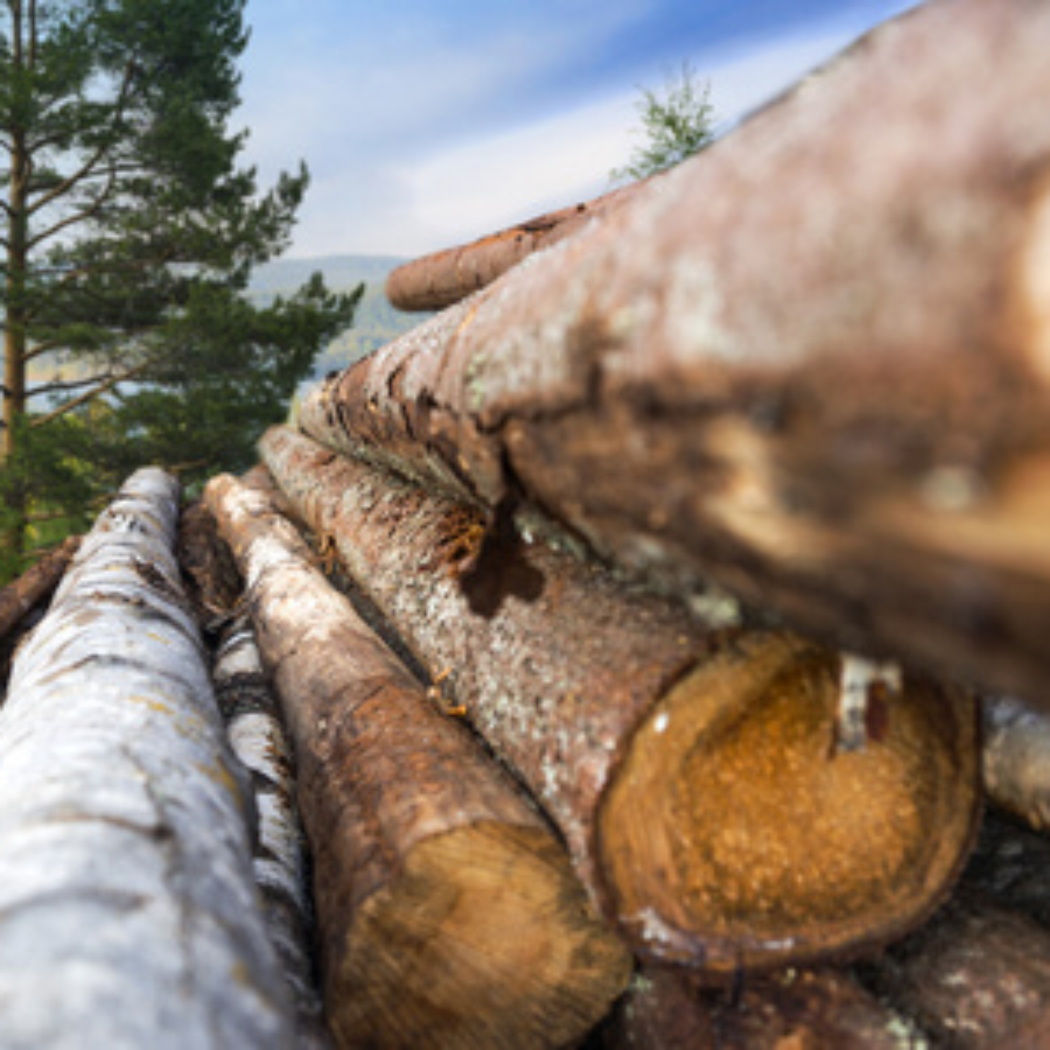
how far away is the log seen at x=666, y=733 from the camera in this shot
Approximately 73.0 cm.

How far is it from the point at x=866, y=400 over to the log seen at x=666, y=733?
Approximately 35.3 cm.

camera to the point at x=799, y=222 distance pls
Approximately 47.4 cm.

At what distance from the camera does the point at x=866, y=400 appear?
Approximately 45.4 cm.

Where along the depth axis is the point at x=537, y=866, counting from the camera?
Approximately 77.4 cm.

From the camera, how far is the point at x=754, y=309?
Approximately 48.9 cm.

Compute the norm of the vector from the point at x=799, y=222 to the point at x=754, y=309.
Approximately 4.6 cm.

